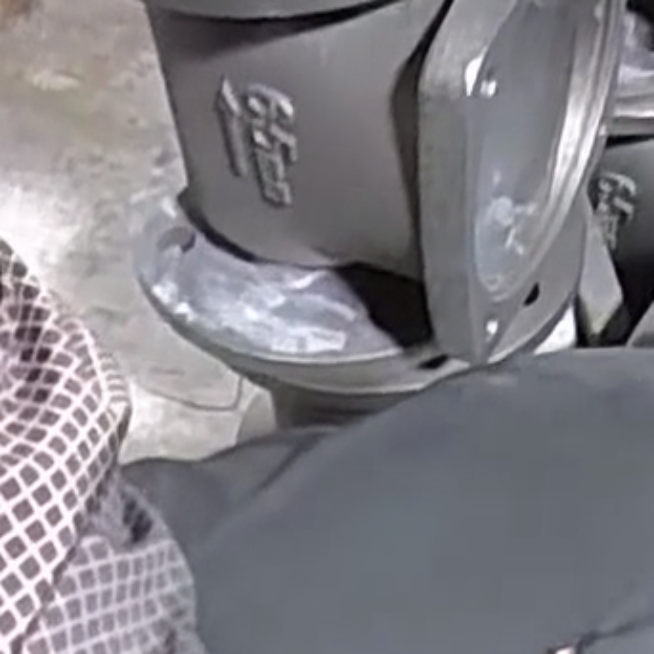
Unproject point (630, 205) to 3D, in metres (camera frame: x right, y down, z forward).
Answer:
(0.150, -0.060, 0.697)

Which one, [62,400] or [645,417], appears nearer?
[62,400]

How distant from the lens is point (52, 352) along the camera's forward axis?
0.723ft

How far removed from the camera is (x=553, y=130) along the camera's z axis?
54.3 cm

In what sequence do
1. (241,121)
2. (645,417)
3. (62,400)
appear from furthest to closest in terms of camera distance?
(241,121) → (645,417) → (62,400)

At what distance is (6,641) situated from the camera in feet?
0.644

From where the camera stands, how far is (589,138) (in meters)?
0.564

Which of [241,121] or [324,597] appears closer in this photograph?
[324,597]

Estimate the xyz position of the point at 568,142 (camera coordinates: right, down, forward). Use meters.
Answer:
(0.095, -0.072, 0.550)

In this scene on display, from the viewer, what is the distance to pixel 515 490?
0.801 ft

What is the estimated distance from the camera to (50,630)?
0.202 m

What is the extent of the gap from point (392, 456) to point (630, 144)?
439mm

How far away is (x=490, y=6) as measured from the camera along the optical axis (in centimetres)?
41.5

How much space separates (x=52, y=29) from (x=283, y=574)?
828 mm

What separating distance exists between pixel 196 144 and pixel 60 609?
34.2 cm

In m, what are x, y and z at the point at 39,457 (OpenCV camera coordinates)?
(-0.042, 0.019, 0.206)

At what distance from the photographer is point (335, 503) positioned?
25.9 cm

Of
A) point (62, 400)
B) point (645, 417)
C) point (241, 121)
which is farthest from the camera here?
point (241, 121)

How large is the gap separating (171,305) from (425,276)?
0.137 metres

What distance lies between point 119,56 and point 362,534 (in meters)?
0.767

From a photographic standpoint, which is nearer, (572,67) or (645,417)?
(645,417)

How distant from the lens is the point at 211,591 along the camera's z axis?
254 millimetres

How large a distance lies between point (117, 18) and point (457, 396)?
754 millimetres
